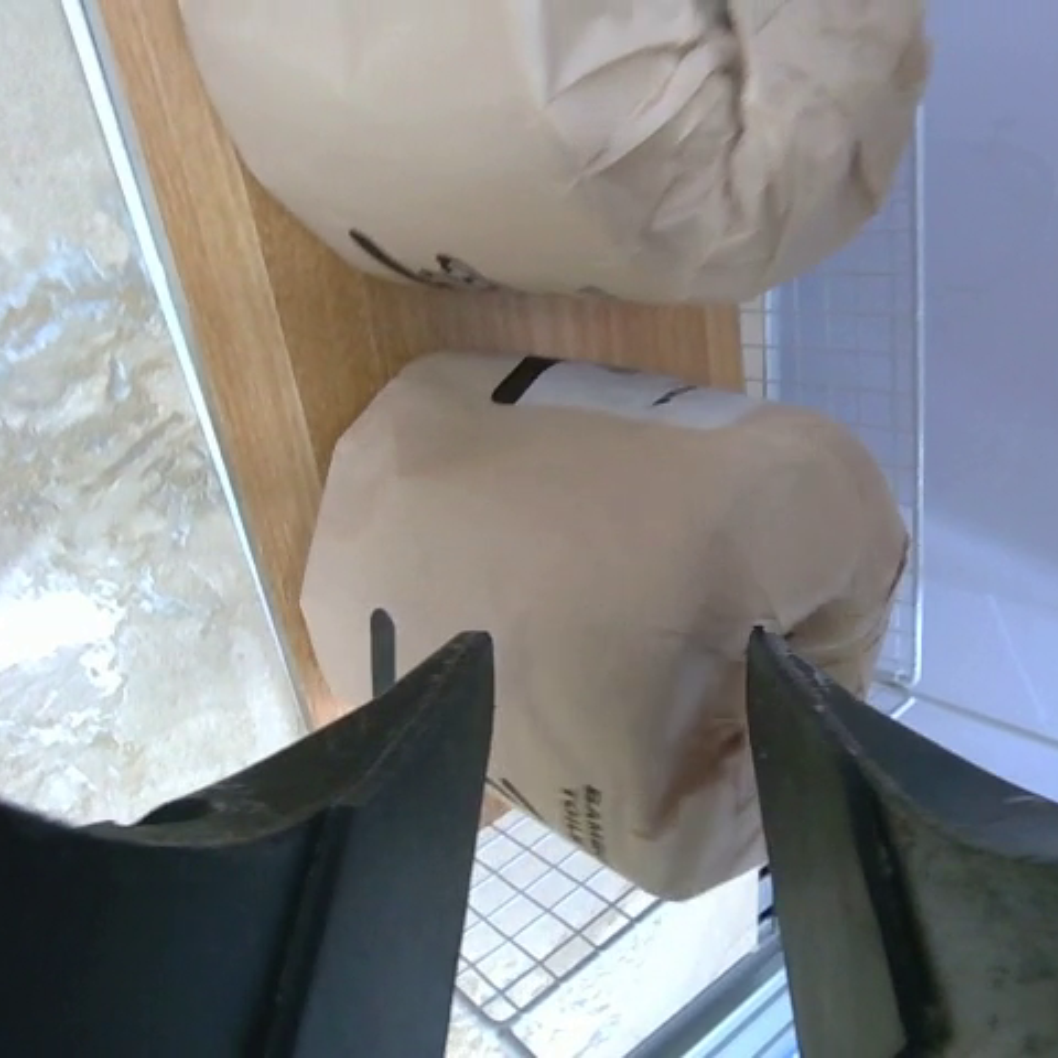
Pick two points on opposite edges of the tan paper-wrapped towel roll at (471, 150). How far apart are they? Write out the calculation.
Real size ~ 14.0 cm
Edge pixels: (239, 150), (902, 150)
Size in pixels = 902 - 239 = 663 px
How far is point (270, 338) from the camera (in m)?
0.21
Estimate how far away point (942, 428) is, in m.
0.36
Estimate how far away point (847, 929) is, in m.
0.08
